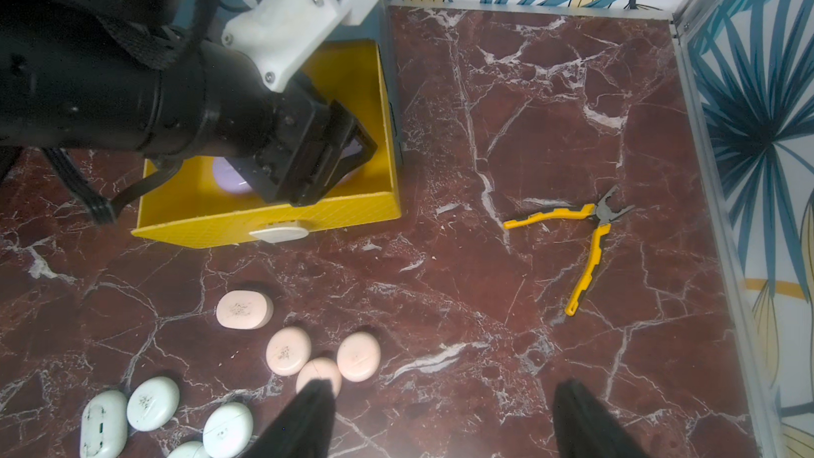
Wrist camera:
left or right from the gripper to the pliers at pixel (594, 245) ... Right
the pliers at pixel (594, 245) ahead of fingertips along the gripper's axis ... 0.302 m
